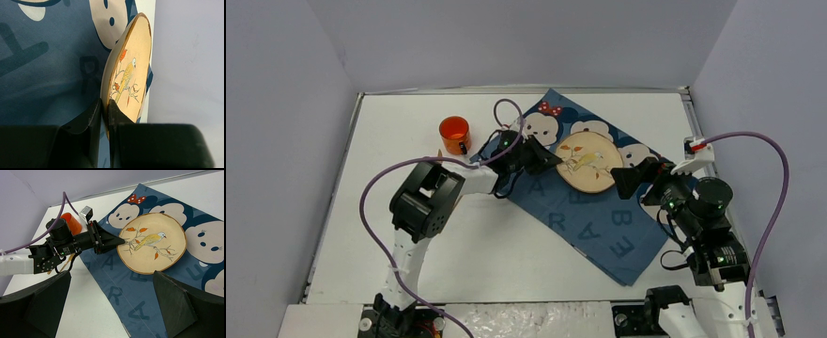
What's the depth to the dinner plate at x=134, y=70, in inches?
9.8 inches

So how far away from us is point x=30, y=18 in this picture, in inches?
4.6 inches

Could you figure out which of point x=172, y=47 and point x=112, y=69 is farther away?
Point x=172, y=47

